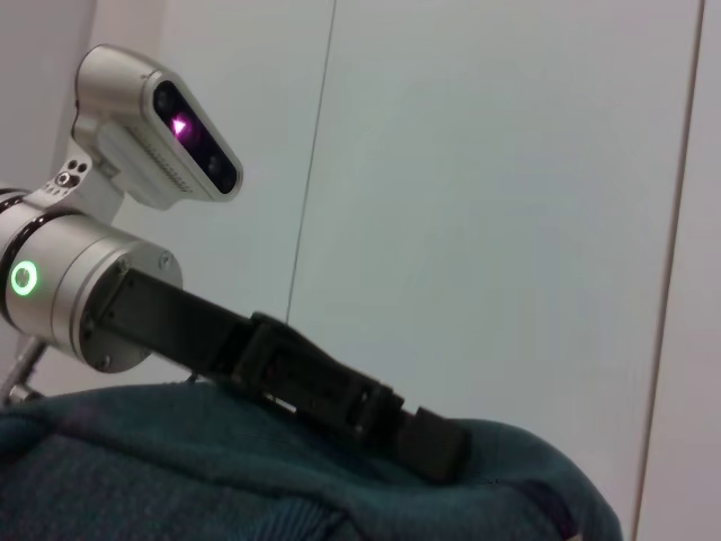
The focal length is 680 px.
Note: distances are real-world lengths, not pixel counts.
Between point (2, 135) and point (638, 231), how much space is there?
44.46 inches

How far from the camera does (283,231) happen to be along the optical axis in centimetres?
69.7

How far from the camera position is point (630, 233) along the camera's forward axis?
17.59 inches

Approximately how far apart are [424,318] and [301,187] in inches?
8.42

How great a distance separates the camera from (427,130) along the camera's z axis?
1.894 ft

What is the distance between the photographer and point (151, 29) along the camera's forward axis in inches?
38.88

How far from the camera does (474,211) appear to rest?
53.2 cm

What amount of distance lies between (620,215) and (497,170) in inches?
4.14

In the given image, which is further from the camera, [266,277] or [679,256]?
[266,277]

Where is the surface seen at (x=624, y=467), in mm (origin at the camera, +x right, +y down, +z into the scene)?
(160, 121, 428)

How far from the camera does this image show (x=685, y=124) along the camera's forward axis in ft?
1.42

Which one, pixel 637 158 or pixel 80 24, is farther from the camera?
pixel 80 24

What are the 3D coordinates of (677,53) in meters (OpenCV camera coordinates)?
(0.199, -0.141, 0.443)

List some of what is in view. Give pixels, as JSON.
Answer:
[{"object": "bag", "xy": [225, 473]}]

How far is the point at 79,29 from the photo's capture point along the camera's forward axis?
1232mm

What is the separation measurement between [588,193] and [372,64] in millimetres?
261

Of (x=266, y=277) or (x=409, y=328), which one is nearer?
(x=409, y=328)

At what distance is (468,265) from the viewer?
52.9cm
